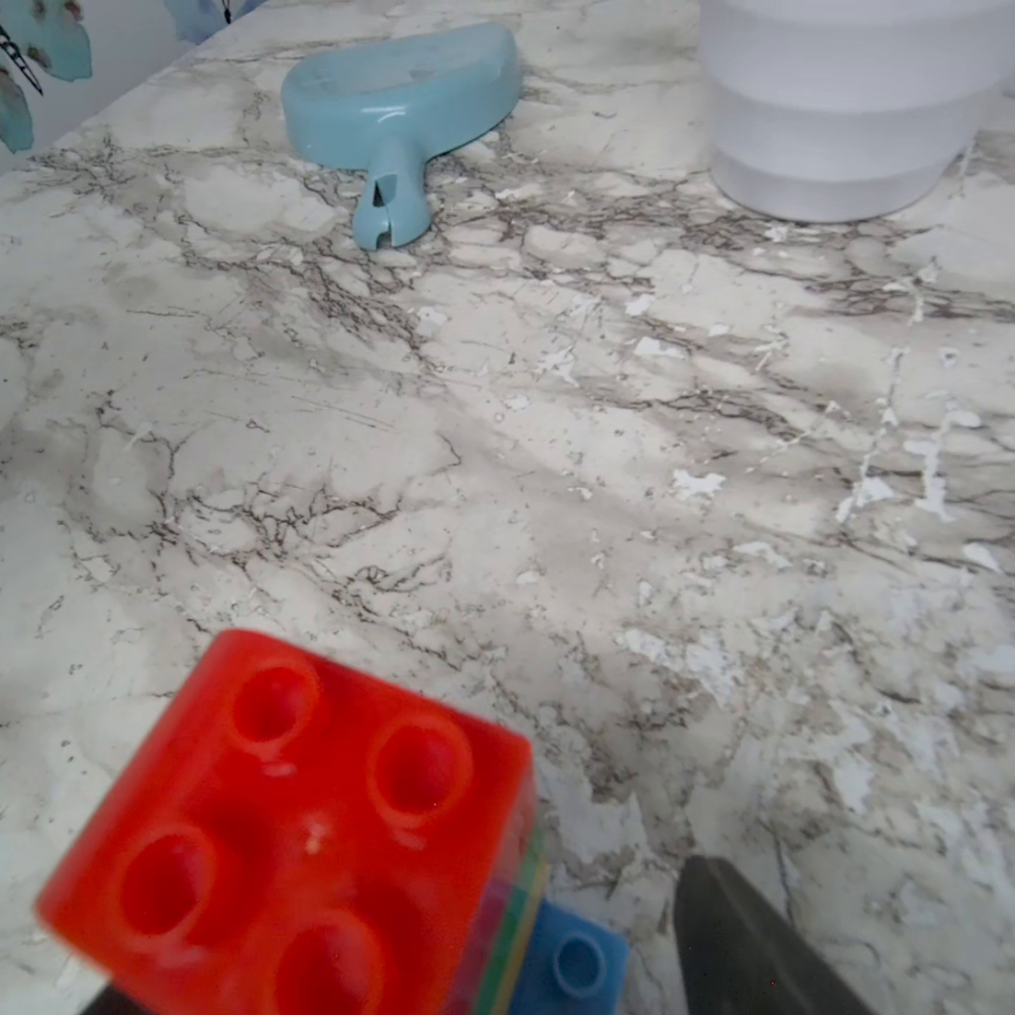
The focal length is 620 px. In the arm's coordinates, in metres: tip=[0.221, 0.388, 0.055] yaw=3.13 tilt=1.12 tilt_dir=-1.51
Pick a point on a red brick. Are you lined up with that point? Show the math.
Red brick: pixel (293, 860)
Where the gripper would land if it went straight down: (457, 902)
Error right in the picture ~ -0.011 m
Error up in the picture ~ -0.002 m
Picture right, in the arm's axes = (cos(yaw), sin(yaw)) = (cos(3.13), sin(3.13)) = (-1.000, 0.012)
Picture up, in the arm's axes = (-sin(yaw), cos(yaw)) = (-0.012, -1.000)
Move = error right * picture right + error up * picture up = -0.011 * (-1.000, 0.012) + (-0.002) * (-0.012, -1.000) = (0.011, 0.002) m
Target = tip + move = (0.221, 0.388) + (0.011, 0.002) = (0.232, 0.390) m
Distance to move = sqrt(0.011**2 + 0.002**2) = 0.011 m
Lined up (within 0.02 m)? 0.011 < 0.02, so yes
